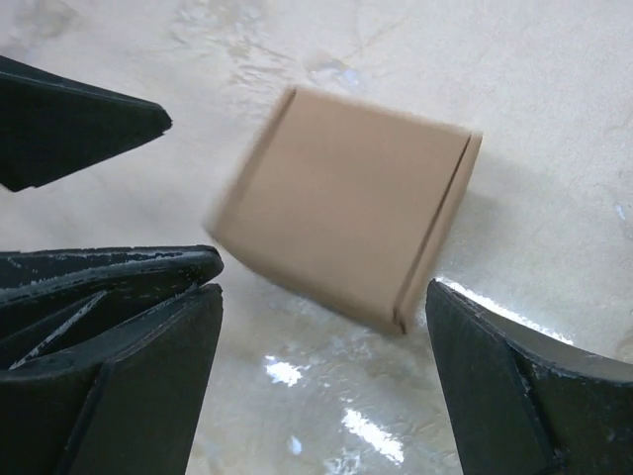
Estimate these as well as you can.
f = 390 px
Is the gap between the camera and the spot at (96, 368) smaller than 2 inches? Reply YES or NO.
NO.
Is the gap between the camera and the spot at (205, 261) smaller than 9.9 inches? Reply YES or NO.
YES.
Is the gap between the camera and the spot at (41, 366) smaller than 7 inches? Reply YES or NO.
YES.
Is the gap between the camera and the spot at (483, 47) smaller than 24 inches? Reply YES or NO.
YES.
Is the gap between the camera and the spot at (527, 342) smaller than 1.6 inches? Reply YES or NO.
NO.
